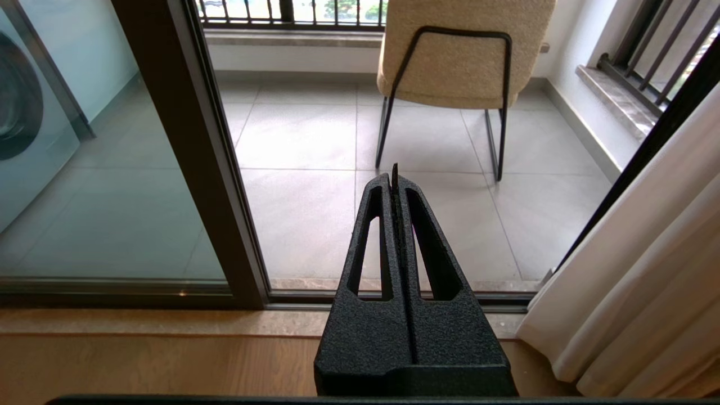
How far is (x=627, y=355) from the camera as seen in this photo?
758 mm

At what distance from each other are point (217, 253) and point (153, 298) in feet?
1.134

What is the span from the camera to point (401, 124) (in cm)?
205.3

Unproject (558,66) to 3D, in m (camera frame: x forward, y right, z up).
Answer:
(2.184, 1.202, 0.868)

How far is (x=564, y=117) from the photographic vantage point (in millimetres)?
2128

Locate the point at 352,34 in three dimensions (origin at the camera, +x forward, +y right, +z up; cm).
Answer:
(218.9, -4.5, 105.6)

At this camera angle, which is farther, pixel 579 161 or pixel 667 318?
pixel 579 161

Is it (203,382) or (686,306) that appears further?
(203,382)

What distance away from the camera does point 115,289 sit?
1105 millimetres

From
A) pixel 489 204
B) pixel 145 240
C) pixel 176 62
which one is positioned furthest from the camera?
pixel 489 204

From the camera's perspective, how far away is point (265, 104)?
2.179m

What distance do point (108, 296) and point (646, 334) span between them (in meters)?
1.392

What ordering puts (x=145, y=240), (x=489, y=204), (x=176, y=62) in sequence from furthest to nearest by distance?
(x=489, y=204)
(x=145, y=240)
(x=176, y=62)

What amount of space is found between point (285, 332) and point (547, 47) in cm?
214.8

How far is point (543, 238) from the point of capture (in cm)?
147.3

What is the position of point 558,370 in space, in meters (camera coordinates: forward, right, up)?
(0.925, 0.508, -0.410)

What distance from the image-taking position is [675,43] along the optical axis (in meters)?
1.568

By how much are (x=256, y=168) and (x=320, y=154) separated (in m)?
0.321

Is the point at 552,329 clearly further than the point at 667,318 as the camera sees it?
Yes

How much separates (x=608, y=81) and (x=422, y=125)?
939 mm

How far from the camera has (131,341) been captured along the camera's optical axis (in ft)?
3.616

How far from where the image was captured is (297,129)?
1997 mm

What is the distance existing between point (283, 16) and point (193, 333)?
1922mm
